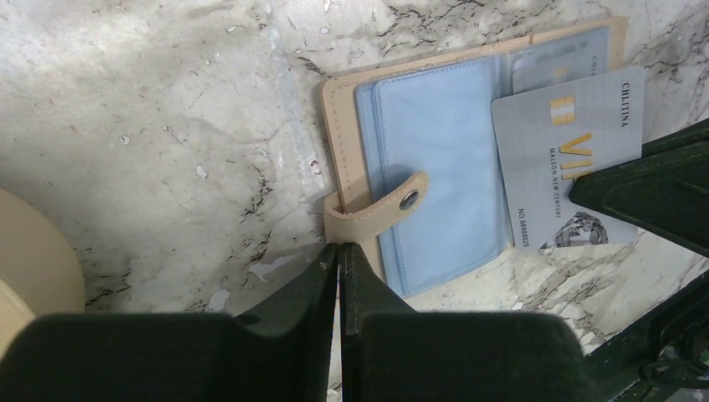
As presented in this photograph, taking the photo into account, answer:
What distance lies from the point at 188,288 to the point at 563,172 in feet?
0.536

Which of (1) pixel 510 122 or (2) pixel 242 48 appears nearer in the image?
(2) pixel 242 48

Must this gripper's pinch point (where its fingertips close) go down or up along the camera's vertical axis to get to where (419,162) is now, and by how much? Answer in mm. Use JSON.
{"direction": "up", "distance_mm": 36}

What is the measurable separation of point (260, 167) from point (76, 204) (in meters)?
0.057

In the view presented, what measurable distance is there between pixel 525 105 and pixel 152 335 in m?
0.159

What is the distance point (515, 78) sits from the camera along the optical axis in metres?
0.157

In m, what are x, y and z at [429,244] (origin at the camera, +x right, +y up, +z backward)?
(0.032, -0.017, -0.163)

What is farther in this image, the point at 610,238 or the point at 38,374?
the point at 610,238

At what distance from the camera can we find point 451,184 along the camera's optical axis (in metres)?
0.159

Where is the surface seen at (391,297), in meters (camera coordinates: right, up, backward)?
(0.008, -0.023, -0.089)

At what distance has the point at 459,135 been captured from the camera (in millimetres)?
153

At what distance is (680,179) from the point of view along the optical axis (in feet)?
0.464

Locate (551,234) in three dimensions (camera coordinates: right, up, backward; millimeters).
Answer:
(96, -14, -178)

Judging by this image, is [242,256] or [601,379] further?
[601,379]

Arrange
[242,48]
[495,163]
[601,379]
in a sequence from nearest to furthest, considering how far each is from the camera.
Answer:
1. [242,48]
2. [495,163]
3. [601,379]

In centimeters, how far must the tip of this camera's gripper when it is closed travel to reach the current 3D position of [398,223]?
2.7

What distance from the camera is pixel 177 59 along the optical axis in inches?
4.34

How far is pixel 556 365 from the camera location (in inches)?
1.22

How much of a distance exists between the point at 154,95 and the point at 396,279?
11.6 centimetres

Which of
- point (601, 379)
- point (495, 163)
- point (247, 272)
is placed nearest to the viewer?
point (247, 272)

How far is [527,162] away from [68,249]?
175 millimetres

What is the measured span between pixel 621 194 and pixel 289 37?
0.488 feet

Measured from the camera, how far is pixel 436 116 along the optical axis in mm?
147

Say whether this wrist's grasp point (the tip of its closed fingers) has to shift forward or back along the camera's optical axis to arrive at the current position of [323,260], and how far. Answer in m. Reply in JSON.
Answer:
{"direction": "back", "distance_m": 0.028}

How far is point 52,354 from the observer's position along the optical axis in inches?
1.23

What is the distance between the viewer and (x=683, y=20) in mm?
204

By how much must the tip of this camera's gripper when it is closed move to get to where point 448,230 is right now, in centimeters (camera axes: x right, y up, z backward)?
(4.9, 0.7, -1.6)
